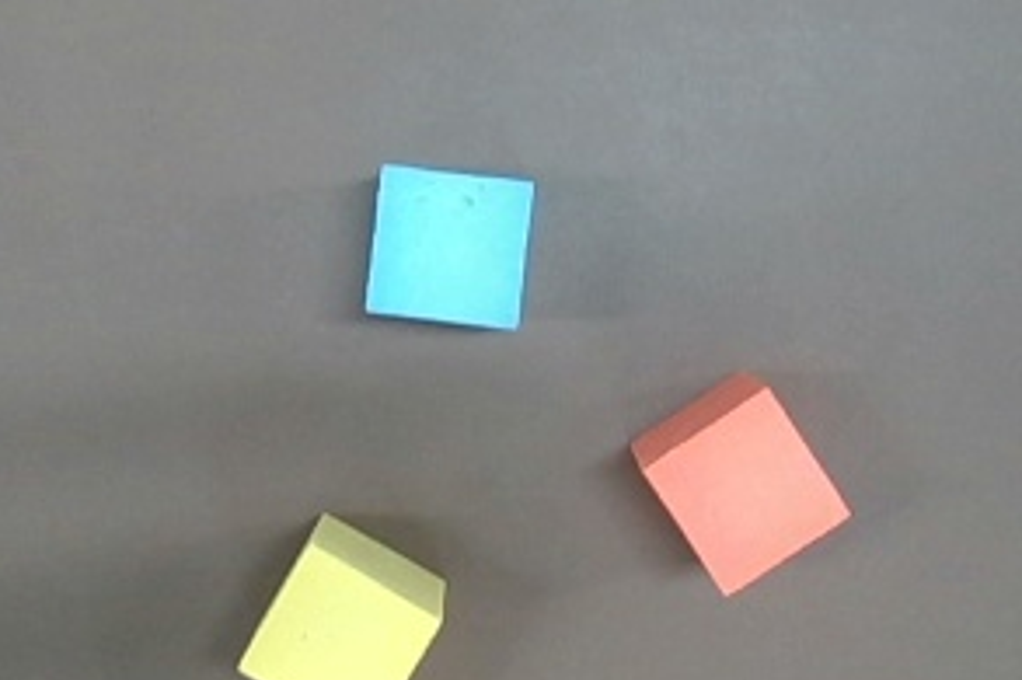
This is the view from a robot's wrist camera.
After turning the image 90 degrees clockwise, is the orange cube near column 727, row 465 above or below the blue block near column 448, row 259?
Below

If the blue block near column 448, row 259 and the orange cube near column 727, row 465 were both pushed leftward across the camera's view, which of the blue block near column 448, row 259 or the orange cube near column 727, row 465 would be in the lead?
The blue block

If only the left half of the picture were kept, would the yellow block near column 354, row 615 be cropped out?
No

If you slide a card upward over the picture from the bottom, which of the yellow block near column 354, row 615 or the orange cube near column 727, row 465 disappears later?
The orange cube

